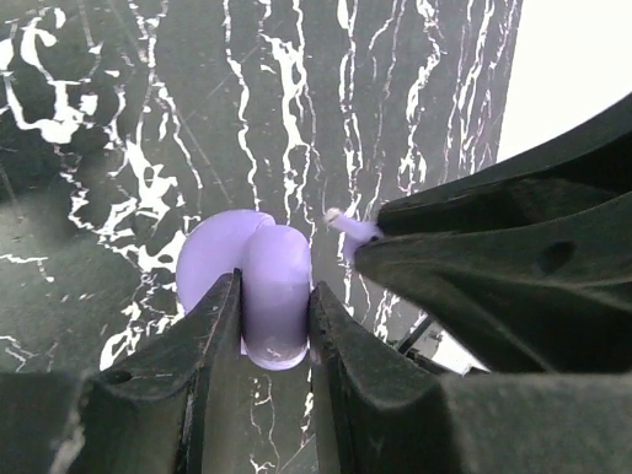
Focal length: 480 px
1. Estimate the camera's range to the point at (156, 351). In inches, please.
Around 3.4 in
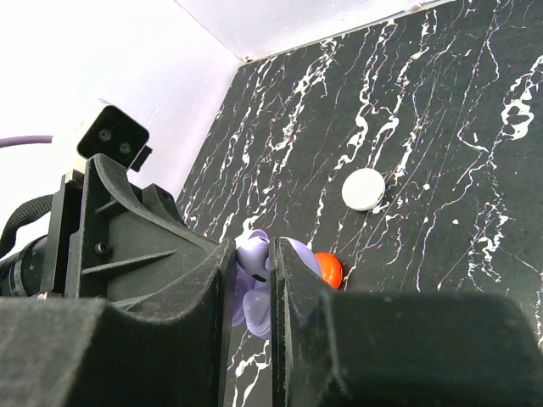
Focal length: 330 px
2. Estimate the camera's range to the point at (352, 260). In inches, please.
Around 14.2 in
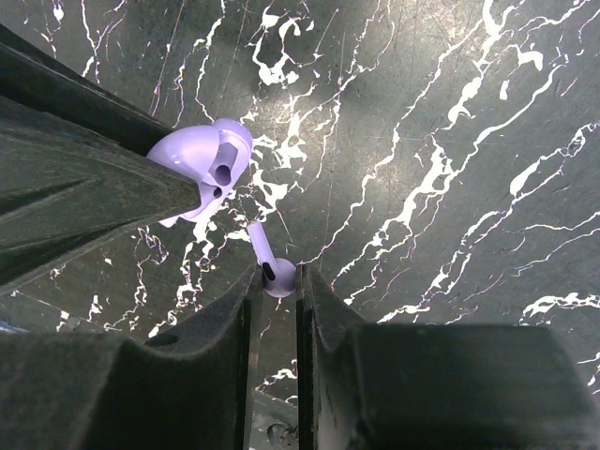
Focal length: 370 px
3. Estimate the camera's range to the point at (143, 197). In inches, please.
Around 4.9 in
